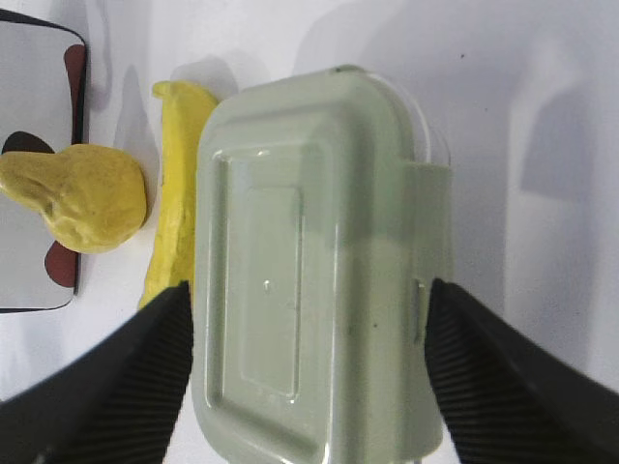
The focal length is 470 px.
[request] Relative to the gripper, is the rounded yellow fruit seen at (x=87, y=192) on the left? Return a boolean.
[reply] true
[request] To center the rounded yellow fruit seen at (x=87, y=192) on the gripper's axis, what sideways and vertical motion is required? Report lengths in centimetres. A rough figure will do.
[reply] left by 13 centimetres, then down by 4 centimetres
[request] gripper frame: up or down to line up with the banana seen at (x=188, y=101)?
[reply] up
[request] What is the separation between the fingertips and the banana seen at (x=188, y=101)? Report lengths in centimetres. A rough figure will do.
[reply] 17 centimetres
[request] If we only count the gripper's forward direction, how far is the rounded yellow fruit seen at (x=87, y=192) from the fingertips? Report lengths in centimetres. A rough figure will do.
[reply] 18 centimetres
